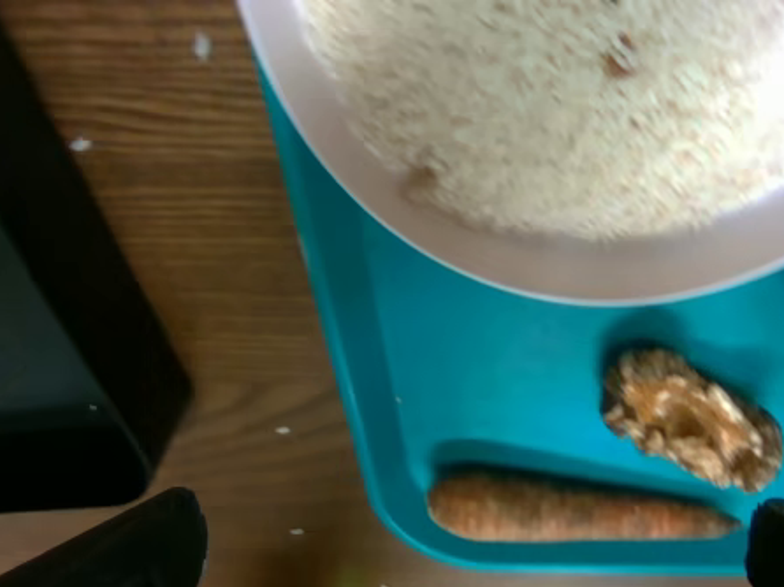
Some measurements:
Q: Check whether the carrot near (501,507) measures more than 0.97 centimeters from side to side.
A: yes
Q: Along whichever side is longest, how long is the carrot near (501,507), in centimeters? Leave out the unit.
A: 13
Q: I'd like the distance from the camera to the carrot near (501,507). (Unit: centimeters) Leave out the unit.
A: 23
